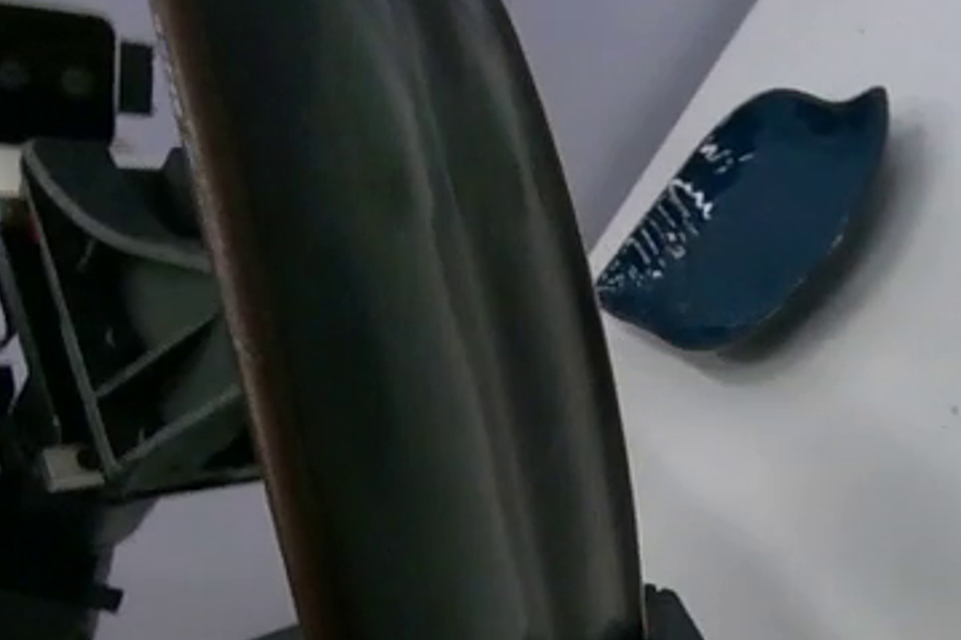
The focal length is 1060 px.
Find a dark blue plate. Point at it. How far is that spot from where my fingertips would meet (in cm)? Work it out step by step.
Where the fingertips would meet: at (586, 613), depth ~ 14.9 cm
Dark blue plate: at (764, 199), depth ~ 55.2 cm
Ahead = object depth - fingertip depth = 55.2 - 14.9 = 40.3 cm
Right of the fingertips ~ 7.9 cm
Down from the fingertips ~ -16.4 cm
Distance = sqrt(ahead**2 + right**2 + down**2) = sqrt(40.3**2 + 7.9**2 + (-16.4)**2) = 44.2 cm
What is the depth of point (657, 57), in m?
0.708
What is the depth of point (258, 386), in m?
0.070
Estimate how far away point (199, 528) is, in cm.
75.6
